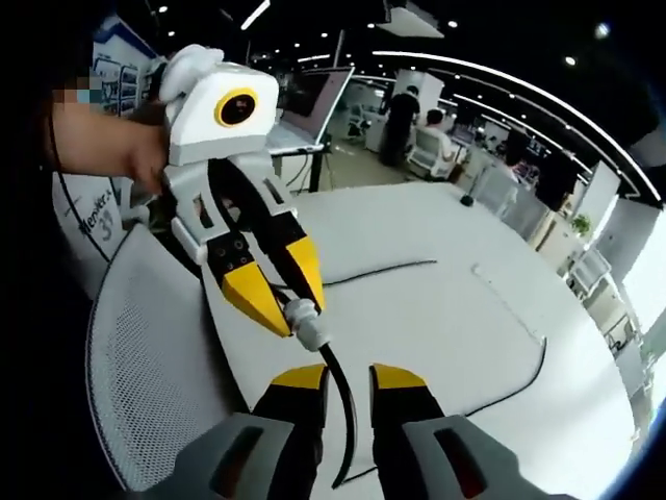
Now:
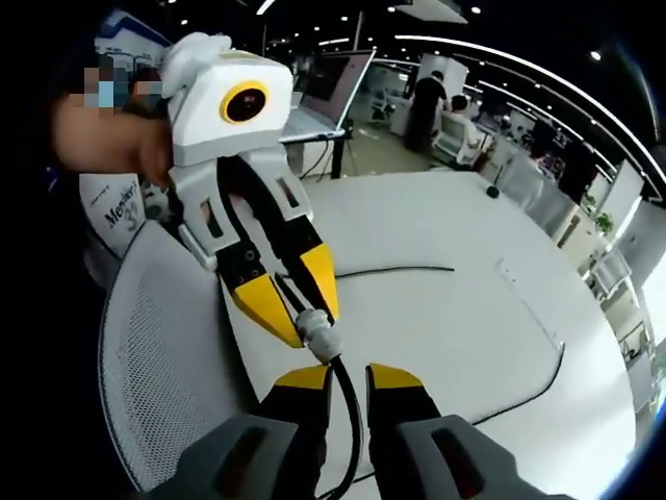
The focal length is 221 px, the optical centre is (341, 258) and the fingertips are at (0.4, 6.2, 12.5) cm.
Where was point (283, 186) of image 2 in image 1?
[269, 186]
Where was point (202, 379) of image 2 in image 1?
[188, 380]
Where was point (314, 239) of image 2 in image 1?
[299, 233]
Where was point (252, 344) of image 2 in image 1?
[236, 346]
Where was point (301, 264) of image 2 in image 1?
[287, 254]
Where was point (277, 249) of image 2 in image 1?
[263, 245]
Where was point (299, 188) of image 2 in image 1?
[283, 188]
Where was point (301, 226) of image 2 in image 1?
[286, 221]
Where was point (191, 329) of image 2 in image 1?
[177, 333]
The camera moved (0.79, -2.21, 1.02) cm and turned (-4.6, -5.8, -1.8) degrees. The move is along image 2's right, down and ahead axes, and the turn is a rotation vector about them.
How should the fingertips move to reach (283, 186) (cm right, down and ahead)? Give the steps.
In image 1: (269, 186)
Lens distortion: too large to triangulate
Estimated depth ≈ 13.6 cm
Right of the camera ≈ -3.8 cm
Down from the camera ≈ -4.7 cm
From the fingertips = (right, down, depth) − fingertips = (-3.8, -4.7, 13.6) − (0.4, 6.2, 12.5) = (-4.2, -10.9, 1.1) cm
If I closed now, would that point be between the fingertips? no
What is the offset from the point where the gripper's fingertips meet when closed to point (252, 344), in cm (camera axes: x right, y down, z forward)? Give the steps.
In image 1: (236, 346)
Lens distortion: too large to triangulate
Estimated depth ≈ 27.5 cm
Right of the camera ≈ -12.5 cm
Down from the camera ≈ 12.0 cm
From the fingertips = (right, down, depth) − fingertips = (-12.5, 12.0, 27.5) − (0.4, 6.2, 12.5) = (-12.9, 5.8, 15.0) cm
If I closed now, would that point be between the fingertips? no
